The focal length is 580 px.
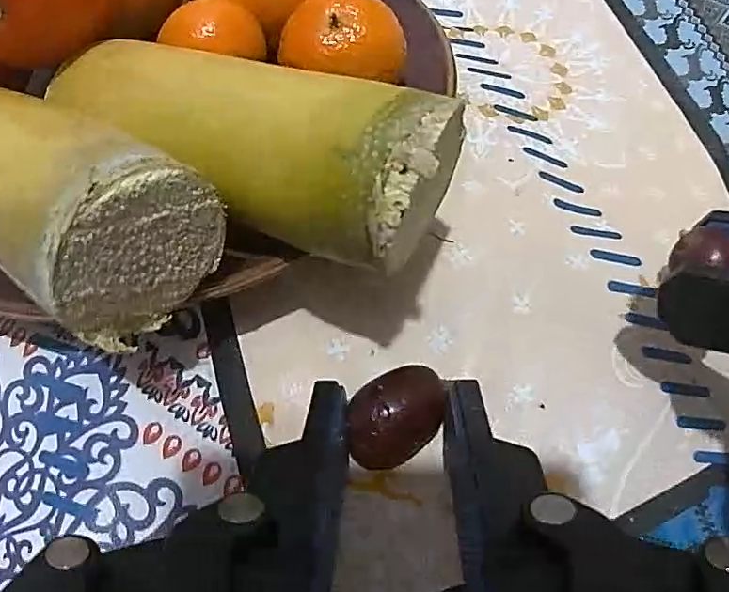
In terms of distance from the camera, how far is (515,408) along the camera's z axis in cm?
13.2

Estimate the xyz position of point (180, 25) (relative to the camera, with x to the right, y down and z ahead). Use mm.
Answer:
(-54, -76, 146)

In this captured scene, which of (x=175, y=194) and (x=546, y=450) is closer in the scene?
(x=175, y=194)

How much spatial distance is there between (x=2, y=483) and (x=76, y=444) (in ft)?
0.074

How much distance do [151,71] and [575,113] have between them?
13.3cm

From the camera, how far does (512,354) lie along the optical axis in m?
0.138

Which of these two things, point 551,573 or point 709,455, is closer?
point 551,573

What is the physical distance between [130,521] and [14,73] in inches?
5.14

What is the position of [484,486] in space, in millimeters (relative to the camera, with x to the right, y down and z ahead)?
(19, 30, 87)

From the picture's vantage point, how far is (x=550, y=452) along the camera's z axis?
126mm

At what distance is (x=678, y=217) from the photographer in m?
0.159

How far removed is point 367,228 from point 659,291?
63mm

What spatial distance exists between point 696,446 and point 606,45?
148 millimetres

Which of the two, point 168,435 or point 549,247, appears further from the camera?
point 549,247

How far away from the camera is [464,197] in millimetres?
157

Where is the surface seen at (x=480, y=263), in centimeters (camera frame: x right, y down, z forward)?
(3.0, -0.8, 14.9)

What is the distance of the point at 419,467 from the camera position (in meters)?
0.123

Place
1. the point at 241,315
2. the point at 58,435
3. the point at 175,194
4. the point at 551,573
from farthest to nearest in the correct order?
the point at 241,315, the point at 58,435, the point at 175,194, the point at 551,573

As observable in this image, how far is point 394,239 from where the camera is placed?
0.097 meters

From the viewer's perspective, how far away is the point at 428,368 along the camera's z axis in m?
0.125

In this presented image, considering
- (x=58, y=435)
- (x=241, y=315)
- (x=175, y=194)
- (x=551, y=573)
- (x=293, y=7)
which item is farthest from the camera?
(x=293, y=7)

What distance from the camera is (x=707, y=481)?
12.0 cm

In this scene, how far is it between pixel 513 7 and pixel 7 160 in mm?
186
